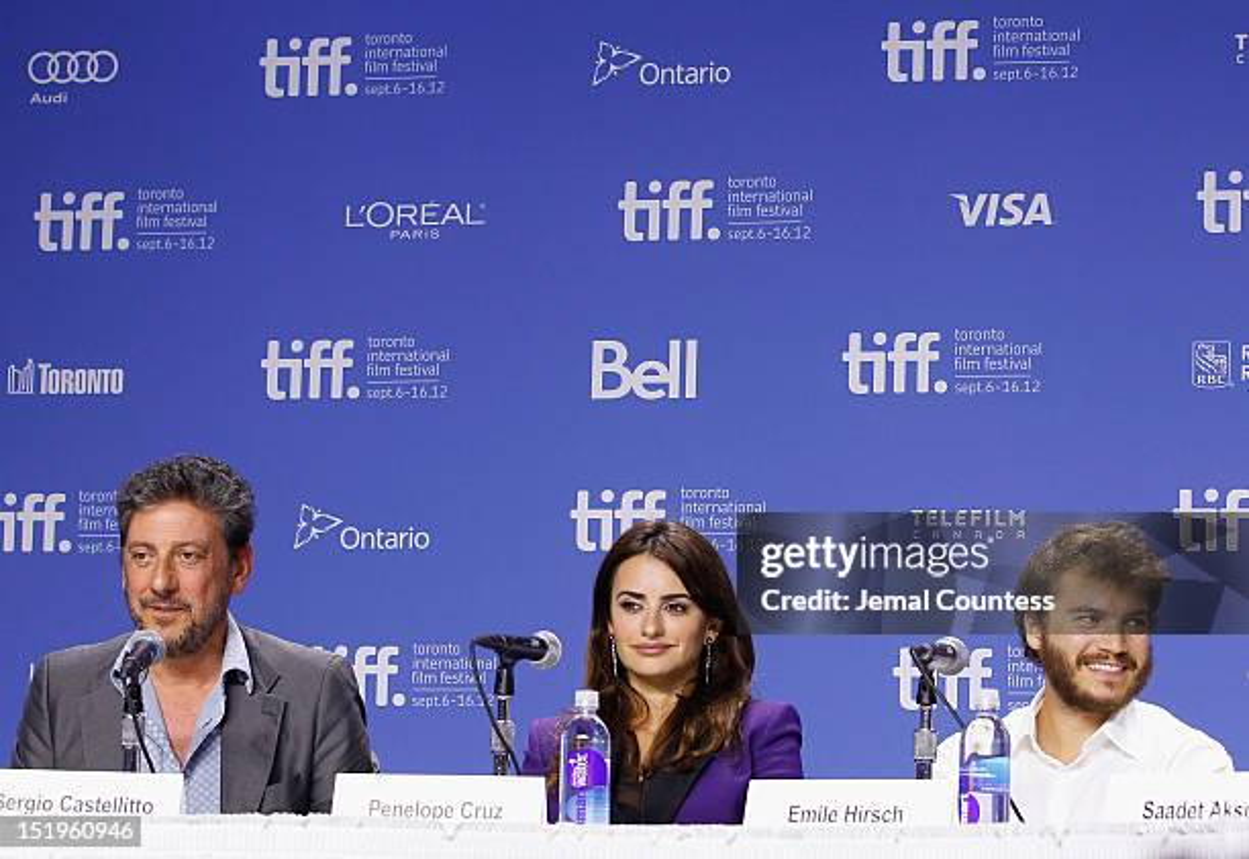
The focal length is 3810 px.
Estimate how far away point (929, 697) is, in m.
6.383
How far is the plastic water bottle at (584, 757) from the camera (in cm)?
567.6
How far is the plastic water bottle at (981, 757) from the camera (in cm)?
550.8
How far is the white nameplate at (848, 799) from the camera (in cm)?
525.8
